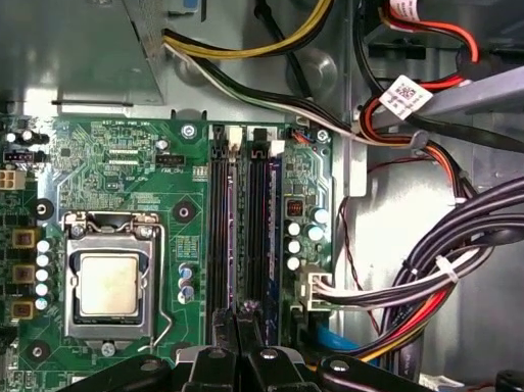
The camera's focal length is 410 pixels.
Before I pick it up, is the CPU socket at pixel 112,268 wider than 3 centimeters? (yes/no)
yes
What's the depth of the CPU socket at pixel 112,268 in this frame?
209 millimeters
